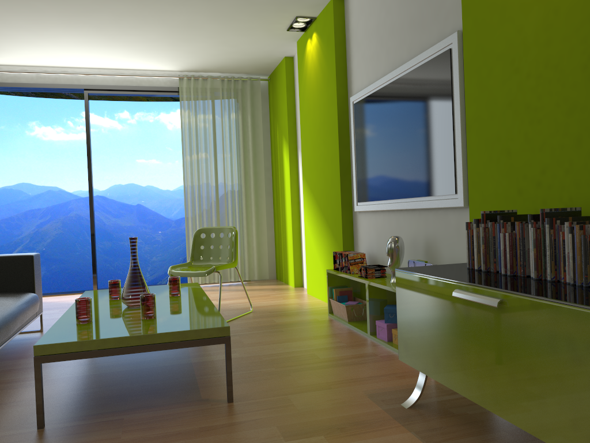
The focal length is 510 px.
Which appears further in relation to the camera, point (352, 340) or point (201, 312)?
point (352, 340)

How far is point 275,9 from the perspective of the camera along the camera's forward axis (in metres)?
4.48

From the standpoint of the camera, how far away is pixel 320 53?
465 centimetres

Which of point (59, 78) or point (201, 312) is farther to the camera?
point (59, 78)

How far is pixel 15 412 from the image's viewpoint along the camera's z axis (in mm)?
2296

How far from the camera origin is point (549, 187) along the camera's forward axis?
80.5 inches

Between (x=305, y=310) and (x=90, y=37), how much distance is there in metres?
3.34

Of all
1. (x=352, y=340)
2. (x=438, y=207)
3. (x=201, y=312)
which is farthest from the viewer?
(x=352, y=340)

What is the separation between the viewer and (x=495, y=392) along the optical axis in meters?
1.62

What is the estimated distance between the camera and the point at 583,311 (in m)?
1.27

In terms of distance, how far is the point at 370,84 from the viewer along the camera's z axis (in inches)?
153

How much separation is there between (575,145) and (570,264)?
1.80 feet

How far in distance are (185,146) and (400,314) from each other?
465 cm

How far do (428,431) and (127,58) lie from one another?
16.8 feet

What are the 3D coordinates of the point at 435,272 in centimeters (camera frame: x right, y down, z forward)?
(57, 21, 206)

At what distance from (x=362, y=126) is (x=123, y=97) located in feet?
31.4

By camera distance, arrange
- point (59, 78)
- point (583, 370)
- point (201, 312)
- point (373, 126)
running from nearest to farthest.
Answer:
point (583, 370), point (201, 312), point (373, 126), point (59, 78)

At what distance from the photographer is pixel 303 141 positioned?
17.2ft

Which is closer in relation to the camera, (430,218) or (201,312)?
(201,312)

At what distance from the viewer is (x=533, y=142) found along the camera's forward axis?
2117 mm

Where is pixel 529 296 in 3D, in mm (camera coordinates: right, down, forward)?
(671, 214, 1463)

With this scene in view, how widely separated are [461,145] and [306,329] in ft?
5.73

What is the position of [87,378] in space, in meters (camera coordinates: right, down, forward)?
(-1.12, 0.85, 2.75)
